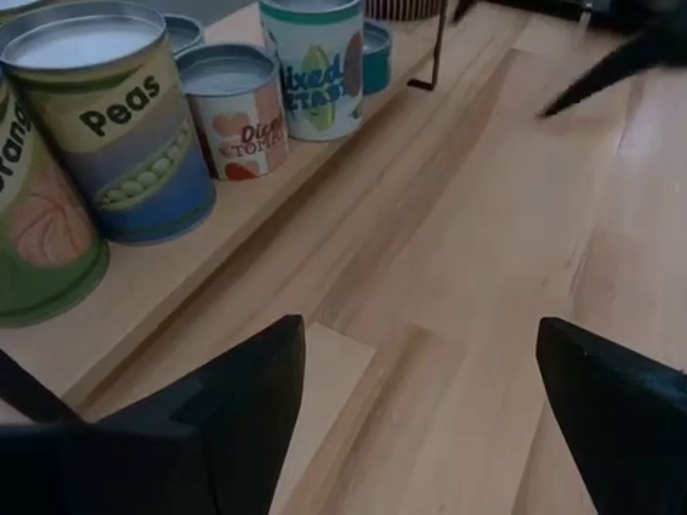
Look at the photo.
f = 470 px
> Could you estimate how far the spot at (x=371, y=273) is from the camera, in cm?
approx. 30.6 cm
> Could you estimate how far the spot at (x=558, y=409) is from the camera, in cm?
approx. 9.2 cm
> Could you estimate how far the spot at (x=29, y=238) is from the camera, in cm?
approx. 21.0 cm
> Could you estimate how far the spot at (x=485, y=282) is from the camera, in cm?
approx. 29.7 cm
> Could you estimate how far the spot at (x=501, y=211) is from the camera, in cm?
approx. 34.2 cm
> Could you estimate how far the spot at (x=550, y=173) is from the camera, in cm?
approx. 37.1 cm
